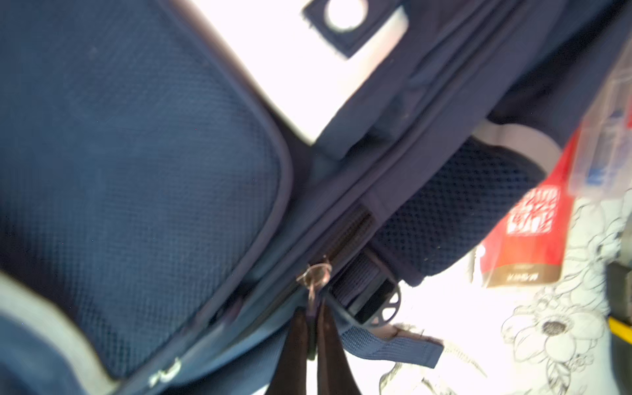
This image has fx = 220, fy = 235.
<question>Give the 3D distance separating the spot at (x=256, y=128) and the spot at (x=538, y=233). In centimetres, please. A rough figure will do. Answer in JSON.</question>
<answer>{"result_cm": 23}</answer>
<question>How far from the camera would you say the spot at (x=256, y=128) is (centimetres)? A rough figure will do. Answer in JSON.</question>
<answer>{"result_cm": 6}</answer>
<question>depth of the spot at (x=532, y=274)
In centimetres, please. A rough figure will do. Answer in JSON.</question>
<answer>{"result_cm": 18}</answer>
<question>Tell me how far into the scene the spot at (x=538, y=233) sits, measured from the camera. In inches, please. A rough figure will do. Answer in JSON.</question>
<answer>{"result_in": 7}</answer>
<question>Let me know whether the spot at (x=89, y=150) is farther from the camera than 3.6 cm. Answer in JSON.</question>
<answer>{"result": true}</answer>
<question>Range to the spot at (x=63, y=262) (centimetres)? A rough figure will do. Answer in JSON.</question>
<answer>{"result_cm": 7}</answer>
